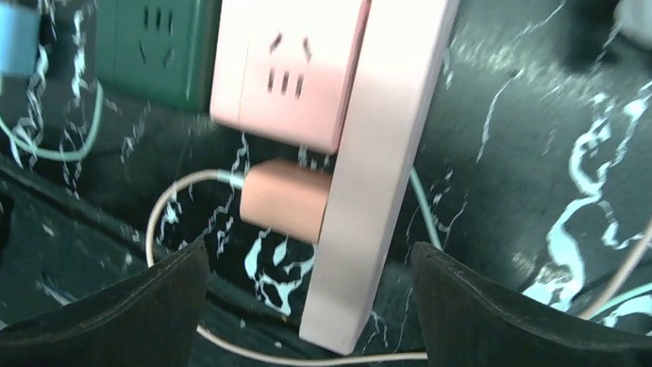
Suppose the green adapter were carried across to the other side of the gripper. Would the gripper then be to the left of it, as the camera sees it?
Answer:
yes
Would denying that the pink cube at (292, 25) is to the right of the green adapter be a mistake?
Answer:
yes
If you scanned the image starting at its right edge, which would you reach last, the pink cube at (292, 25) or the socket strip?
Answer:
the pink cube
